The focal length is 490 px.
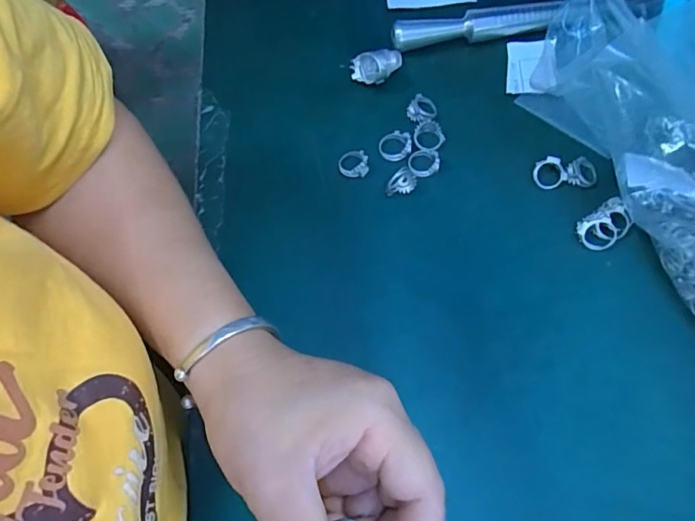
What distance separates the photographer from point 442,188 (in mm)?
347

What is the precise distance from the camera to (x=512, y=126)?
36.3 centimetres

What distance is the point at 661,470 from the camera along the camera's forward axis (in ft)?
0.906

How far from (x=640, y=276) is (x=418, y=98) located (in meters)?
0.195

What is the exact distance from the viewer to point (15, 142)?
0.180m

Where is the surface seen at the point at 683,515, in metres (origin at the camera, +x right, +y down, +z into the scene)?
(0.183, 0.139, 0.267)

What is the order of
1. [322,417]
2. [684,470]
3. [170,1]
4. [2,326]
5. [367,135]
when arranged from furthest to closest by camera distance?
[170,1] > [367,135] > [684,470] > [322,417] > [2,326]

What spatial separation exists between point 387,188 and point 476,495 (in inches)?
7.85

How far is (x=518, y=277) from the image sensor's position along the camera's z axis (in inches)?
12.58

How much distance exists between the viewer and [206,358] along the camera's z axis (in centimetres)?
20.5

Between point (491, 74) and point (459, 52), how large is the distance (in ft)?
0.110

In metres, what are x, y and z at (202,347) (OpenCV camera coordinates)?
(-0.062, 0.037, 0.209)

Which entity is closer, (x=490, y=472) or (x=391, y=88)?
(x=490, y=472)

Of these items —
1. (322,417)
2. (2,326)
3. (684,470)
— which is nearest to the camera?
(2,326)

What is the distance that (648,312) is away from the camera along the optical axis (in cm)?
30.9

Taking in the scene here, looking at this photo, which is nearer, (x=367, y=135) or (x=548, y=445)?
(x=548, y=445)

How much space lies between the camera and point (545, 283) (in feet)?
1.042

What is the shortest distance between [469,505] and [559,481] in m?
0.053

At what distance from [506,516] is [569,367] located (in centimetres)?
9.3

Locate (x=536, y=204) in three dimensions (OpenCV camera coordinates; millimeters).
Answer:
(130, -38, 339)

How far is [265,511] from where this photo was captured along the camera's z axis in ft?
0.558

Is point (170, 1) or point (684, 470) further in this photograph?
point (170, 1)

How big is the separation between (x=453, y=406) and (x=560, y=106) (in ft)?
0.760
